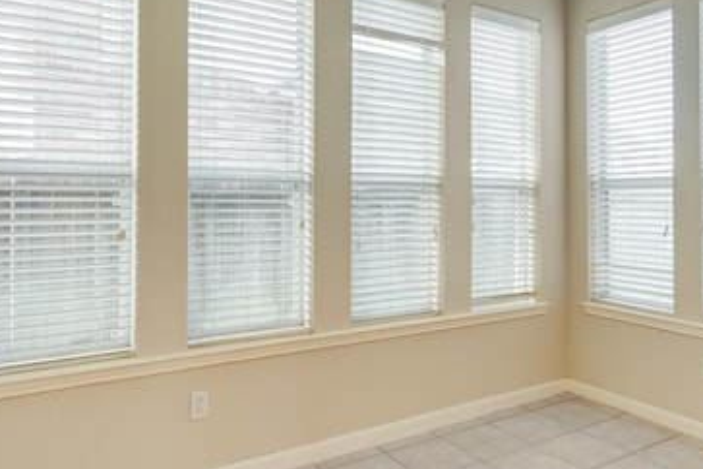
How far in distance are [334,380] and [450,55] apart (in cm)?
199

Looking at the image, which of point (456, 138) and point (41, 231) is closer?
point (41, 231)

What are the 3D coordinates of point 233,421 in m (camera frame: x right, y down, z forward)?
(-0.54, 0.88, 2.93)

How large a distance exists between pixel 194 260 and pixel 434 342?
1.49 metres

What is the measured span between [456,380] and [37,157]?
250 cm

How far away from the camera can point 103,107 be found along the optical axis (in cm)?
261

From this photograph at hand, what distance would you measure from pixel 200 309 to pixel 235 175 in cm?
65

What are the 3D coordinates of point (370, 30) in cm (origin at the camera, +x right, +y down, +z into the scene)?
(12, -113, 317)

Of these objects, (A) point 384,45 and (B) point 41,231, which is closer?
(B) point 41,231

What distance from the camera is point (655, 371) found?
343cm

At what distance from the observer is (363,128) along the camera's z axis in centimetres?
318

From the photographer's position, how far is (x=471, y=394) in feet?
12.0

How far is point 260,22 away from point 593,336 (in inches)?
113

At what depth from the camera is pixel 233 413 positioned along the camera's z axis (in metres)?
2.93

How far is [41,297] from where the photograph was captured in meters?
2.54

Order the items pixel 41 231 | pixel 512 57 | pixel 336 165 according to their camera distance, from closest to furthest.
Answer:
pixel 41 231
pixel 336 165
pixel 512 57

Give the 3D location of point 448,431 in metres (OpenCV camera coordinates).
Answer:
(0.58, 1.15, 3.46)

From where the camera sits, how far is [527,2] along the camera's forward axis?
373 centimetres

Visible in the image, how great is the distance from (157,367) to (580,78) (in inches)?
123

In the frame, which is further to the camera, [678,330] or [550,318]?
[550,318]

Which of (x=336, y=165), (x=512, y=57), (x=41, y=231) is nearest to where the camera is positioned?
(x=41, y=231)

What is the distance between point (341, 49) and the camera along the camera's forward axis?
307 centimetres

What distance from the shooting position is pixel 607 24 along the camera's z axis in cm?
361
